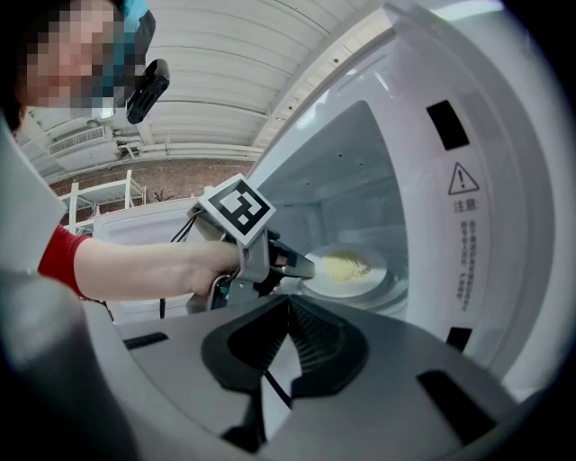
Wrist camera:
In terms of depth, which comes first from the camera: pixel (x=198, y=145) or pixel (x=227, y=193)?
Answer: pixel (x=227, y=193)
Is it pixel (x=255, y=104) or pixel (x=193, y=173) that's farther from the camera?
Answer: pixel (x=193, y=173)
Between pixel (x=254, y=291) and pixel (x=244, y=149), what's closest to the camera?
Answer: pixel (x=254, y=291)
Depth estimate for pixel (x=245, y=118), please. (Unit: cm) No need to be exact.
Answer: 187
